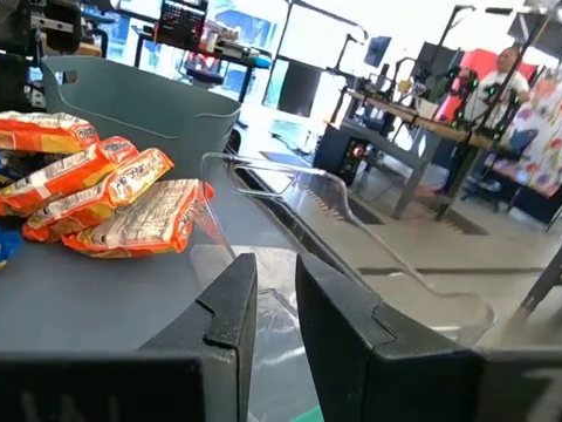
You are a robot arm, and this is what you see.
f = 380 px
**Question:** quick q: the surface at (461,204) under 700 centimeters from the cam?
**Answer:** Yes

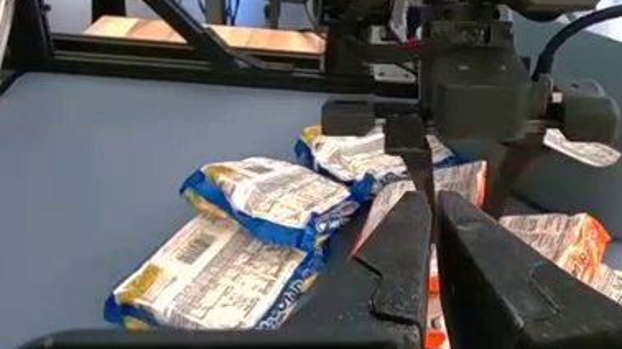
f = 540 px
**Question:** quick q: the surface at (512,165) under 10 centimeters from the cam?
**Answer:** No

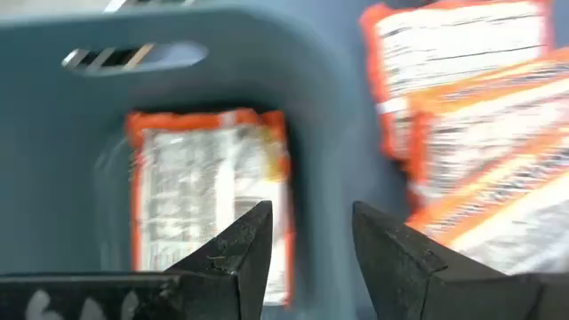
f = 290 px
**Question:** quick q: the surface at (307,100) under 32 centimeters from the cam?
**Answer:** Yes

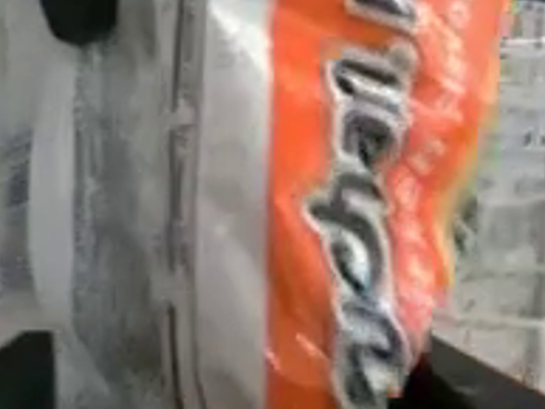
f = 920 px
**Question:** quick q: the surface at (391,9) under 4 centimeters from the cam?
**Answer:** No

